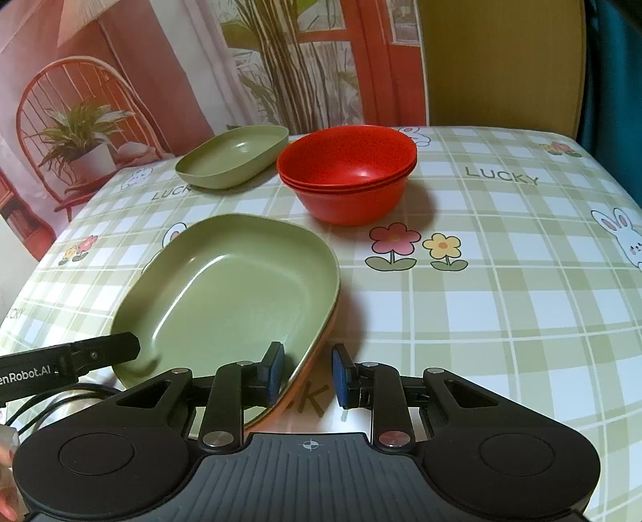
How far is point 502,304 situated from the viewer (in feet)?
0.567

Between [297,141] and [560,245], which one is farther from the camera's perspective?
[297,141]

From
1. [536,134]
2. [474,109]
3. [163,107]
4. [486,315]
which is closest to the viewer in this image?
[486,315]

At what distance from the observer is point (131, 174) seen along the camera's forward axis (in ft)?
1.660

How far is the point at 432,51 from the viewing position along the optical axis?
12.92 inches

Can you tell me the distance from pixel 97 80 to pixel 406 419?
0.679 metres

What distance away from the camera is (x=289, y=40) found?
350 mm

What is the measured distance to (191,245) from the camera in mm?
207

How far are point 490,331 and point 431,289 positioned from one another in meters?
0.052

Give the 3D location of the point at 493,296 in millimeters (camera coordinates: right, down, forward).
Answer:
(129, 11, 179)

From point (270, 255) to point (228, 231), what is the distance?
38mm

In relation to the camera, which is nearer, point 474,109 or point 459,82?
point 459,82

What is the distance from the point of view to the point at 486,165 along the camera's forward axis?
285mm

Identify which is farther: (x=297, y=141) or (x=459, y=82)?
(x=459, y=82)

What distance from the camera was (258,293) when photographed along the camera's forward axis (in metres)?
0.191

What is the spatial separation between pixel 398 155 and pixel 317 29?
28.4 cm

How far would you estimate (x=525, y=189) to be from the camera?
245 millimetres

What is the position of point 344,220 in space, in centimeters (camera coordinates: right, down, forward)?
(2.9, -4.8, 23.4)

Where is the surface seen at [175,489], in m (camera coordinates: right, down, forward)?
(-0.023, 0.037, 0.039)

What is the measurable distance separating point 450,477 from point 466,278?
0.180 meters

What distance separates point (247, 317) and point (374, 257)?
10.6cm

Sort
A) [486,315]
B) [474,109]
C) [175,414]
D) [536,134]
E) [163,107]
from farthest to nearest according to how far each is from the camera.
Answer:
[163,107] → [474,109] → [536,134] → [486,315] → [175,414]

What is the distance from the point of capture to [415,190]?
0.272 meters
